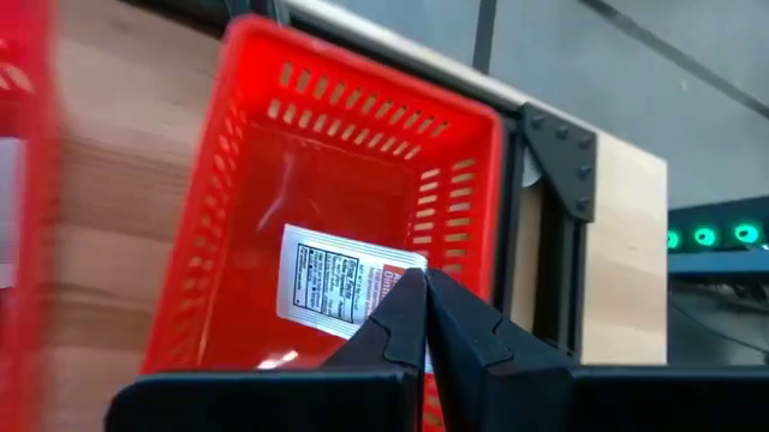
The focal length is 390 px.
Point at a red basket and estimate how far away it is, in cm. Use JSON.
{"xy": [351, 154], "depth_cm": 19.2}
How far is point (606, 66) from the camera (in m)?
1.485
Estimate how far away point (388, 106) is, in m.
0.162
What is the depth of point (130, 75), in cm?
15.9
